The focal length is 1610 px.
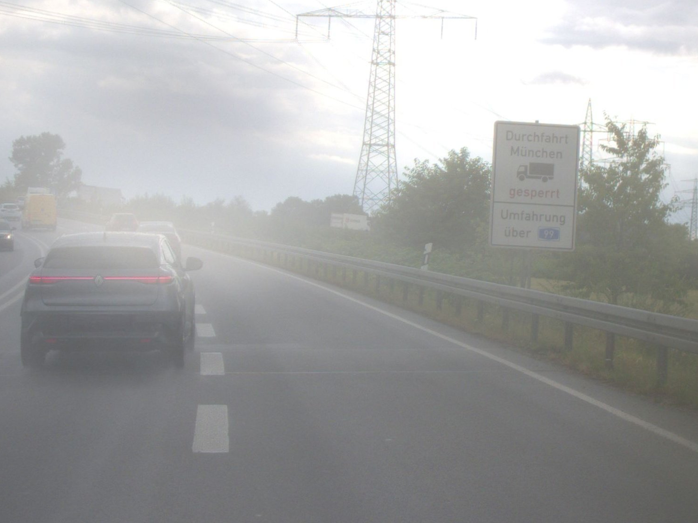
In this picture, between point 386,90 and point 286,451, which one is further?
point 386,90

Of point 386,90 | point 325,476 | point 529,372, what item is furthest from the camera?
point 386,90

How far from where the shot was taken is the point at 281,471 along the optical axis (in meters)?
10.3

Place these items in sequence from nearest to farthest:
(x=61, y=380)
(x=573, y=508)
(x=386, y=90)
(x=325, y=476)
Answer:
(x=573, y=508)
(x=325, y=476)
(x=61, y=380)
(x=386, y=90)

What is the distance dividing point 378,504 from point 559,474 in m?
1.57

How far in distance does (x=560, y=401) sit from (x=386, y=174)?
15083mm

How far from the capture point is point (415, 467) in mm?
10580

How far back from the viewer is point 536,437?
12.2 meters

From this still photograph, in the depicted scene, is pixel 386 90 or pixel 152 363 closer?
pixel 152 363

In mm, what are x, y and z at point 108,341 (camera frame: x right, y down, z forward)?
(-2405, 790, 16027)

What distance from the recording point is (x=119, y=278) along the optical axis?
1599 centimetres

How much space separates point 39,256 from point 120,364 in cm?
134

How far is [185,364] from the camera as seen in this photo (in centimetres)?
1613

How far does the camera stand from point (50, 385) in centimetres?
1599

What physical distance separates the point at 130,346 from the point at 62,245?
1222 millimetres

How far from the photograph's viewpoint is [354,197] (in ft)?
96.8

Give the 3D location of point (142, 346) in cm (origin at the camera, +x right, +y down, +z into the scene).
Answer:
(-206, 84, 1605)

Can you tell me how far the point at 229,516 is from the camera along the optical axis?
8.64m

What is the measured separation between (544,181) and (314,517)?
21.2 meters

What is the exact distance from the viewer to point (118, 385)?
52.8 ft

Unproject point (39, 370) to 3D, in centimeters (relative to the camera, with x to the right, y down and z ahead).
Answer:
(-310, 108, 1604)

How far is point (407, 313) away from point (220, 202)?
13393 millimetres
